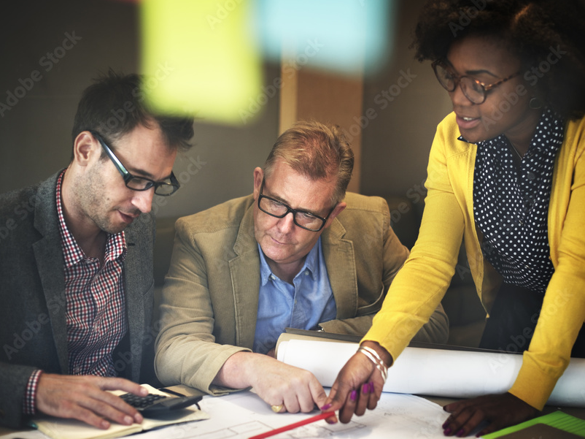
**Question:** the rolled blueprint further than 3.2 m from cam
(Y/N)
**Answer:** N

**Question:** How far does the camera sit from the black eyeglasses at (138, 180)?
**Answer:** 1.44 m or so.

**Question:** How far into the scene is the open notebook, counting from the camera?
**Answer:** The depth is 1.22 m.

**Question:** Need to know if the surface at (467, 161) is further from the camera than the red pencil. (Y/N)
**Answer:** Y

**Question:** What's the z-distance of the round eyeglasses at (465, 82) from the camera?
**Answer:** Estimated at 1.38 m.

